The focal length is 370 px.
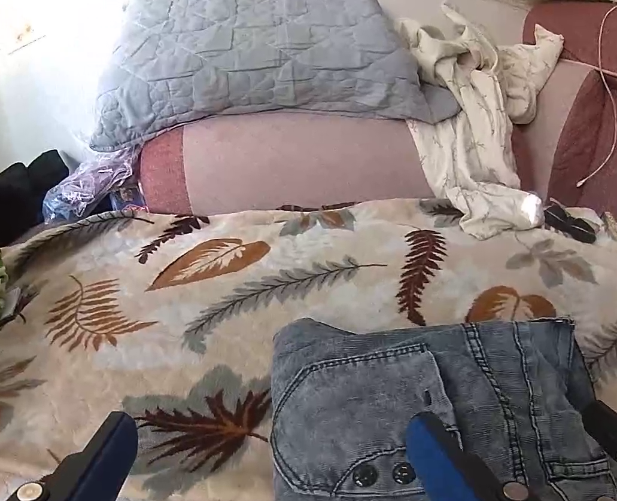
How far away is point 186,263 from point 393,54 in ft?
1.63

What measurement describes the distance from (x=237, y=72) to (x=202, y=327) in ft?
1.42

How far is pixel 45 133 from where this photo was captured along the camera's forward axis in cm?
77.0

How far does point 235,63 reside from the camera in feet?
1.84

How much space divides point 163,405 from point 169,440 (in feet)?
0.13

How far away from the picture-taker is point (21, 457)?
203 mm

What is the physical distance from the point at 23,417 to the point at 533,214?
770 mm

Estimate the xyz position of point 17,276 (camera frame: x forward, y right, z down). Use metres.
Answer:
(0.457, -0.468, 0.020)

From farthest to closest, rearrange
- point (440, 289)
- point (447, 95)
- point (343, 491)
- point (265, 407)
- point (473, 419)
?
point (447, 95), point (440, 289), point (265, 407), point (473, 419), point (343, 491)

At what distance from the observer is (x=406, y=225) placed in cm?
57.7

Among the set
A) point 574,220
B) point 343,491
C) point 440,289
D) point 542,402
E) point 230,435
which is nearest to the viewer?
point 343,491

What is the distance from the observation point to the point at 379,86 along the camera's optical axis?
1.915ft

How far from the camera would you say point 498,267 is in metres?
0.47

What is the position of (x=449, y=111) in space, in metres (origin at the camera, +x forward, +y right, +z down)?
(0.630, 0.268, -0.272)

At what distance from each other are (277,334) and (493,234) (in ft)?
1.35

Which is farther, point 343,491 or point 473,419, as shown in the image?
point 473,419

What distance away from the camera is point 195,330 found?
0.37 metres

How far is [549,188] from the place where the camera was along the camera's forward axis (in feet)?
2.33

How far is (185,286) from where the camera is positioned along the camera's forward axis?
0.45 meters

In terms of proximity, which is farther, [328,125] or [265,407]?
[328,125]

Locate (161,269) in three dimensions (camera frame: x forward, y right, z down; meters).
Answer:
(0.488, -0.205, 0.022)

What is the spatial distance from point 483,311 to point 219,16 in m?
0.68

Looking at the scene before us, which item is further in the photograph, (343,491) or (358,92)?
(358,92)
